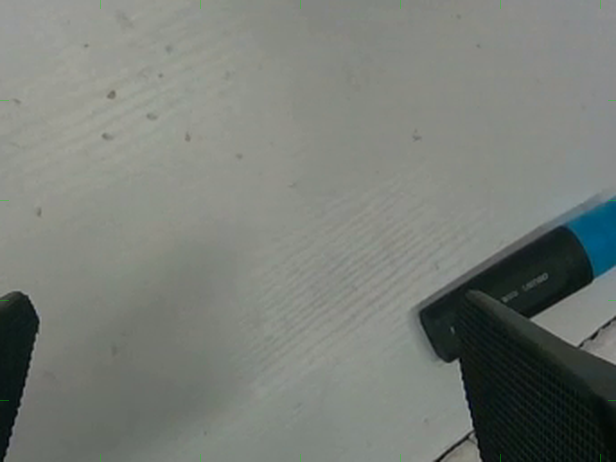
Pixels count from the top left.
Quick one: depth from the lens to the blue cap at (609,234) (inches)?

The camera is 11.7 inches from the blue cap at (609,234).

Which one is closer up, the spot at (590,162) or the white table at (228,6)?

The white table at (228,6) is the nearer one.

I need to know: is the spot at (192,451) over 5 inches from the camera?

yes

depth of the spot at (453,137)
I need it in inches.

Maybe 11.6 inches.

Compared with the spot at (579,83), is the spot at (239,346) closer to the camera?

yes

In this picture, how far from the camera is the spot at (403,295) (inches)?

About 11.1 inches.

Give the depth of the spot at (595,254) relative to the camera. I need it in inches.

The depth is 11.5 inches.

